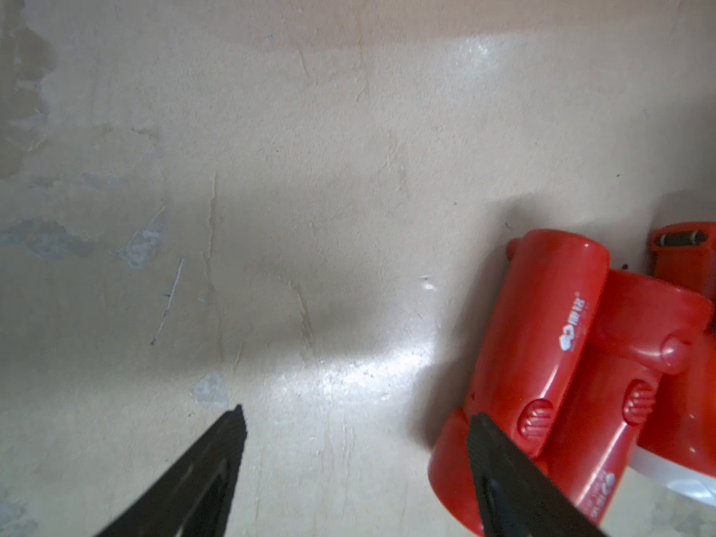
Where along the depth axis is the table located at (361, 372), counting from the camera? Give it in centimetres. approx. 15.0 cm
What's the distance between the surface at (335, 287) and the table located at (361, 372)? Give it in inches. approx. 1.6 in
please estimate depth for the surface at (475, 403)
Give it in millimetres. approx. 133 mm
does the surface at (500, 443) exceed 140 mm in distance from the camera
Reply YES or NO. NO
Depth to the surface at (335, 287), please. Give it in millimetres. approx. 144 mm
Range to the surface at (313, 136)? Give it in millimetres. approx. 136 mm
